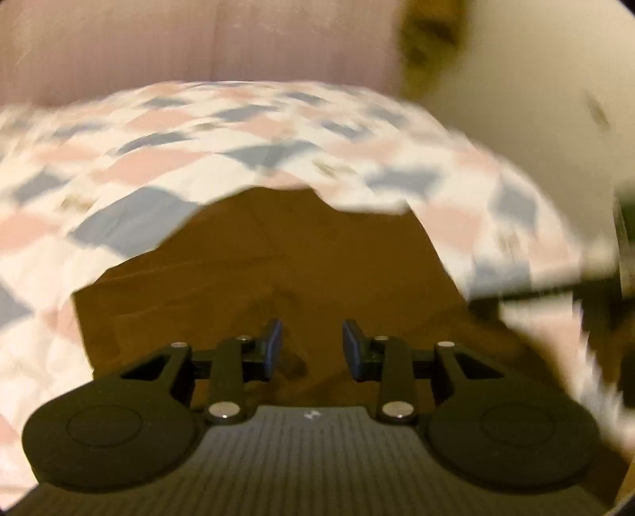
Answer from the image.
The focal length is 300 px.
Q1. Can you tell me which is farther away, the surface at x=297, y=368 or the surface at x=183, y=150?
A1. the surface at x=183, y=150

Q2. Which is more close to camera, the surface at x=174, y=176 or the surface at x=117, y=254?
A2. the surface at x=117, y=254

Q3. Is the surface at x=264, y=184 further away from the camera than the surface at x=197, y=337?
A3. yes

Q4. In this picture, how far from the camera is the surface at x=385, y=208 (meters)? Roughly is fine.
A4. 0.39 m

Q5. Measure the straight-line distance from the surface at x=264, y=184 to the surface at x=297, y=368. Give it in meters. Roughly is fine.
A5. 0.26 m

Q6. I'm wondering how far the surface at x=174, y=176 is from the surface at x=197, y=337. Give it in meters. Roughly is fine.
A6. 0.26 m

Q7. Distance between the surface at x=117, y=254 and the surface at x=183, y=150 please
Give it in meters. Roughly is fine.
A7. 0.24 m

